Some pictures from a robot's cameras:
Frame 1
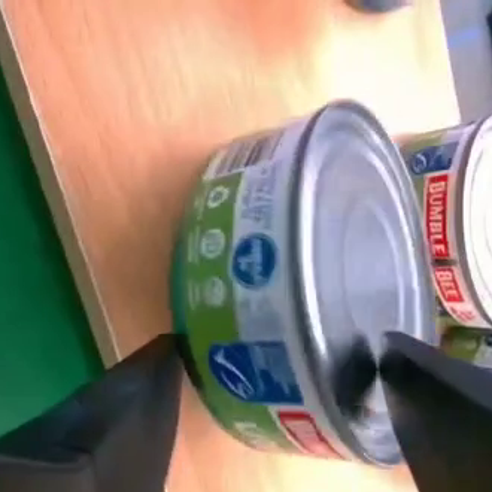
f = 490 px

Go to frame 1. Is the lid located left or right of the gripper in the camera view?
Right.
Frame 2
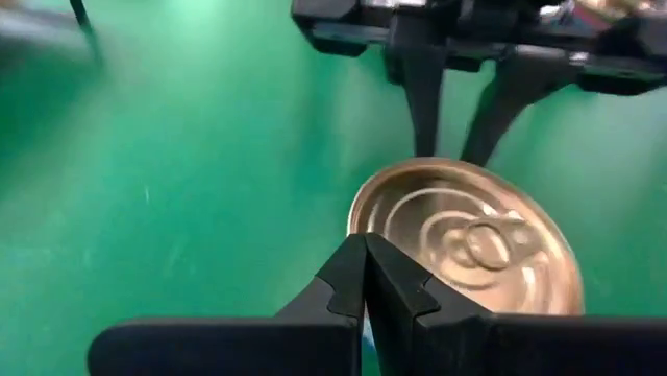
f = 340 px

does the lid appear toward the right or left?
Right.
